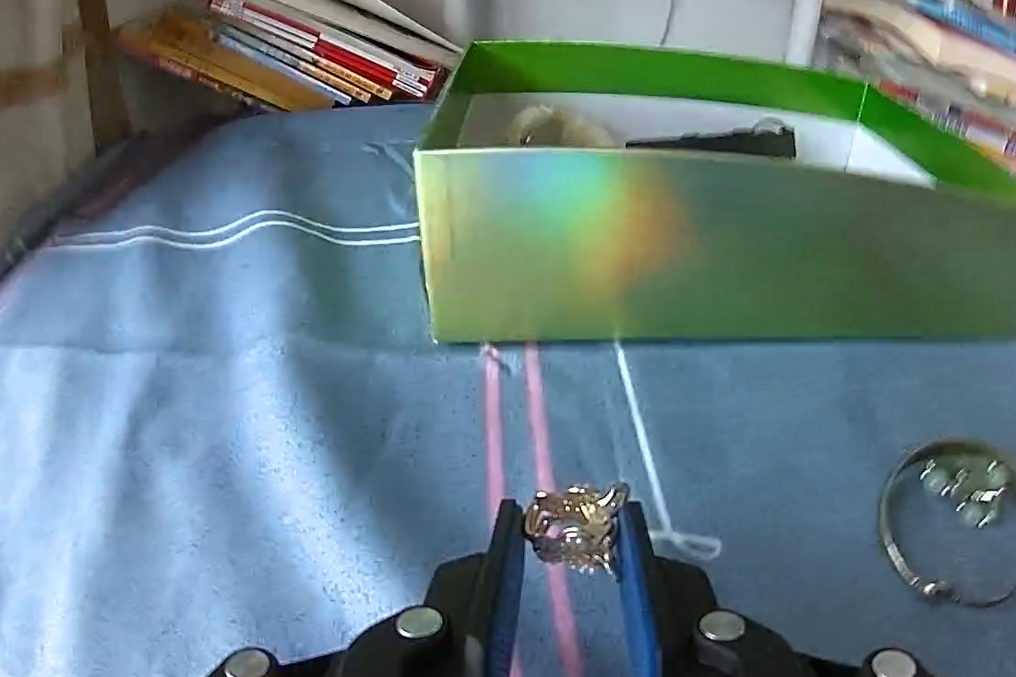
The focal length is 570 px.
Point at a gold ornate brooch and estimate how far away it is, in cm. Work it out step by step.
Location: (577, 538)
Opposite edges: (568, 564), (576, 487)
Apparent span = sqrt((576 - 568)^2 + (564 - 487)^2) = 77 px
True span ≈ 1.7 cm
Depth = focal length * true span / apparent span = 570 * 1.7 / 77 = 12.6 cm
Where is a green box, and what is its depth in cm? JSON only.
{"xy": [713, 249], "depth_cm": 18.0}
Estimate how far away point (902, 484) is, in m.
0.16
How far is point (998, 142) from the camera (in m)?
0.38
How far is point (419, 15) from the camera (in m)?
0.48
